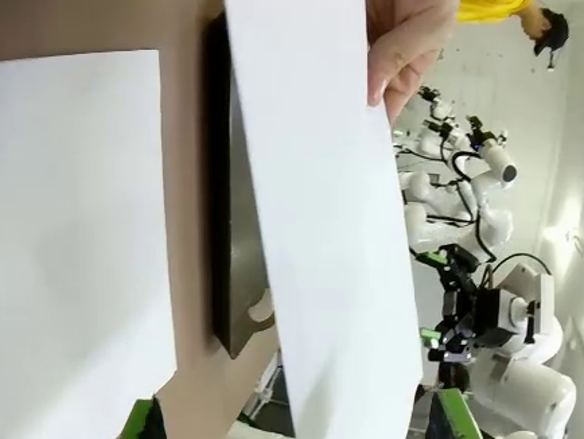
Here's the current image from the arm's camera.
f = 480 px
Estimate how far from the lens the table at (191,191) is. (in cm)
Roughly 45.2 centimetres.
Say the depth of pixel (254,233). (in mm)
Roughly 641 millimetres.
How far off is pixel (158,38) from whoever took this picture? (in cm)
Roughly 36.0 centimetres.
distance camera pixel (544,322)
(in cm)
Roughly 54.4 centimetres.
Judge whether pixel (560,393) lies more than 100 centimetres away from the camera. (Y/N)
N.
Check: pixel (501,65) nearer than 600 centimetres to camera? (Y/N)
Y.
